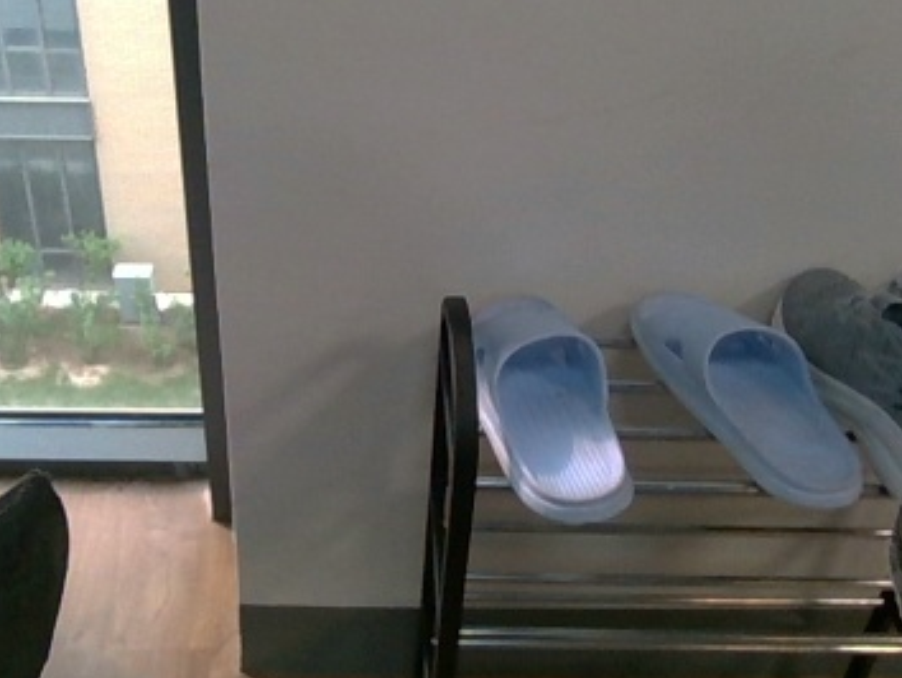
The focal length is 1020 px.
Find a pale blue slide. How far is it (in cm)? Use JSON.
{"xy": [541, 370], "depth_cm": 72.1}
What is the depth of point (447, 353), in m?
0.71
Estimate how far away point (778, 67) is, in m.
0.66
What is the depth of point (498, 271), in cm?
74.2
